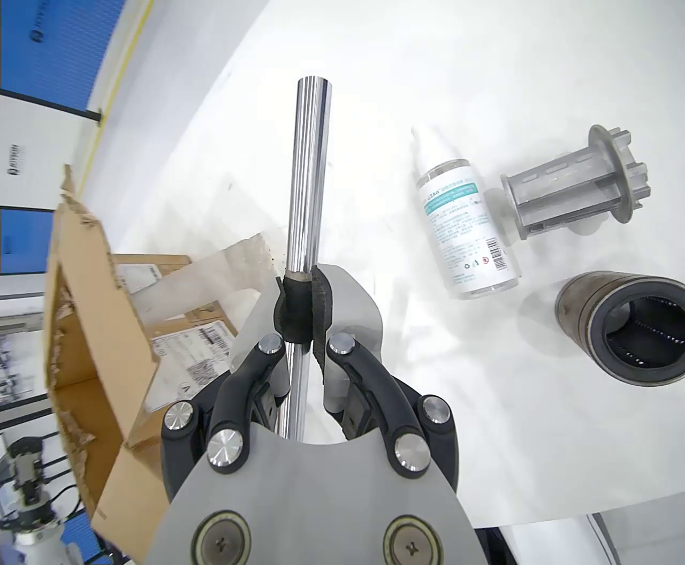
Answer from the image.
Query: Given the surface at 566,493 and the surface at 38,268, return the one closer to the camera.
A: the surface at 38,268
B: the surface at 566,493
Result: B
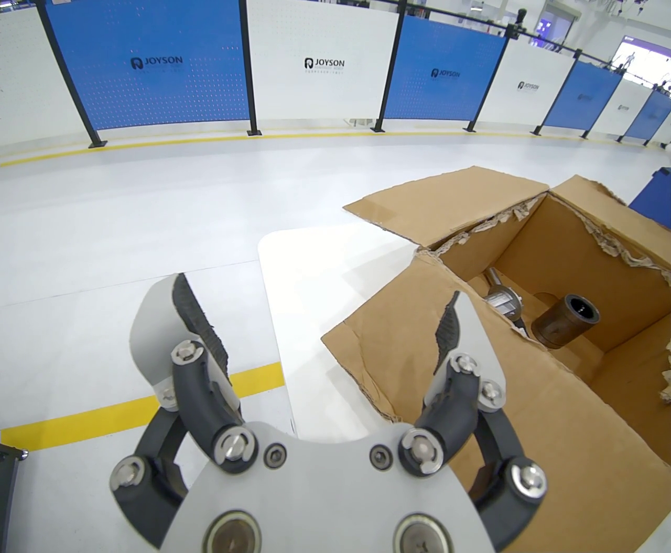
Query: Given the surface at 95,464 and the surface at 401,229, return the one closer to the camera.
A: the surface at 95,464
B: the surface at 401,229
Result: B
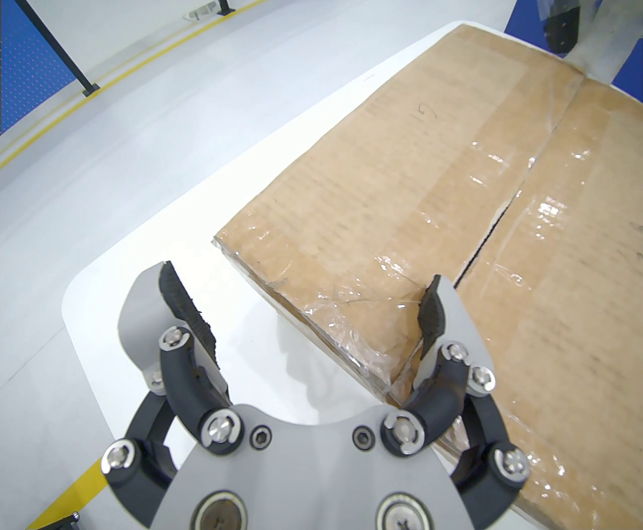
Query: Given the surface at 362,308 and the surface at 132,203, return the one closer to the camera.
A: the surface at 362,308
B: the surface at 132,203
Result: A
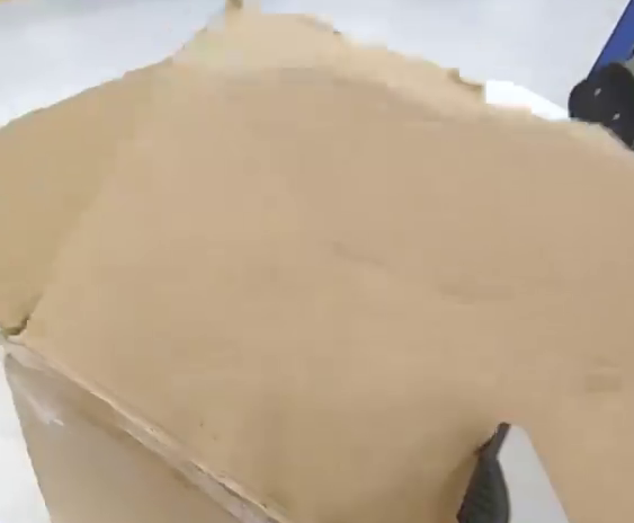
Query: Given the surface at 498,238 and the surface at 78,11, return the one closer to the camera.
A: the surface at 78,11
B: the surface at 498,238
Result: B
